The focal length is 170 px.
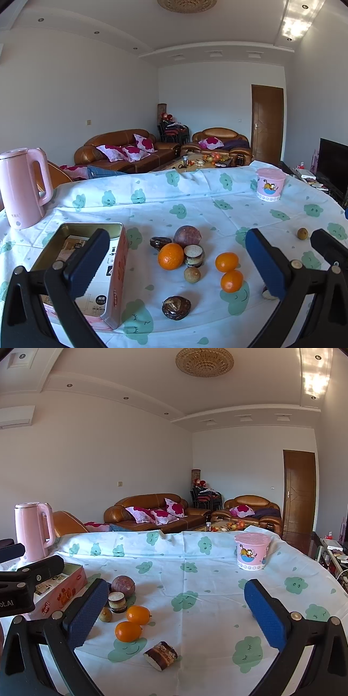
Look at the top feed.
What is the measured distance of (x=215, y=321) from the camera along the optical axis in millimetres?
142

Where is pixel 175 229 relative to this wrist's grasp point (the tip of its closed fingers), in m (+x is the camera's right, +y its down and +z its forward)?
(0.001, 0.081, 0.222)

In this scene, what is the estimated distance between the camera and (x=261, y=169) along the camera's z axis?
49.1cm

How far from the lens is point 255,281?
0.198 meters

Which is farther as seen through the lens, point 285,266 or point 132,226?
point 132,226

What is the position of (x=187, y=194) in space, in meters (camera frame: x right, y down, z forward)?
(0.038, 0.060, 0.494)

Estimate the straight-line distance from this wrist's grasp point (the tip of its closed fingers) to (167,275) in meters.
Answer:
0.157

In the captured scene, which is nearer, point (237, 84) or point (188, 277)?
point (188, 277)

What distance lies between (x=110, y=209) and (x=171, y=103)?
450.9 cm

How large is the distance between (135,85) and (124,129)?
1.207m

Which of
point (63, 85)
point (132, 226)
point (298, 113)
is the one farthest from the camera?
point (298, 113)

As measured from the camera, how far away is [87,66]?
2.161 m

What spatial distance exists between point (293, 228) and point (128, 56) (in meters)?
4.222

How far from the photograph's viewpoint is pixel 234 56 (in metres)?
3.132

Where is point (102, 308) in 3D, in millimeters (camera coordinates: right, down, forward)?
(-104, 188, 157)

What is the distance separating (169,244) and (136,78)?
163.01 inches

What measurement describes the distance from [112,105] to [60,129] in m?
1.272

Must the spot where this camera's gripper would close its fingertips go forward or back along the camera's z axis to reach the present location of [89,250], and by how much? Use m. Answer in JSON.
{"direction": "back", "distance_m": 0.053}

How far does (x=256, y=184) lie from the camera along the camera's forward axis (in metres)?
0.538

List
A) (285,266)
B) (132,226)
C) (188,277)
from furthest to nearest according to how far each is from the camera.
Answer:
1. (132,226)
2. (188,277)
3. (285,266)

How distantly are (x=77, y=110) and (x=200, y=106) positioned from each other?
308.9 centimetres

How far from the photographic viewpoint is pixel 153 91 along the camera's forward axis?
4196 millimetres

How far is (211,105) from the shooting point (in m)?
4.017

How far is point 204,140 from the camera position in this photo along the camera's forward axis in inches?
139.30

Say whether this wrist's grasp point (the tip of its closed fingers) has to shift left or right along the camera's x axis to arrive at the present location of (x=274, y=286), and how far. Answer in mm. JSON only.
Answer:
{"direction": "right", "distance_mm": 50}

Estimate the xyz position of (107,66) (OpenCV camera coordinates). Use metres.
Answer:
(-1.335, -2.165, 2.570)

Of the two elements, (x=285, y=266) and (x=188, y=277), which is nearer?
(x=285, y=266)
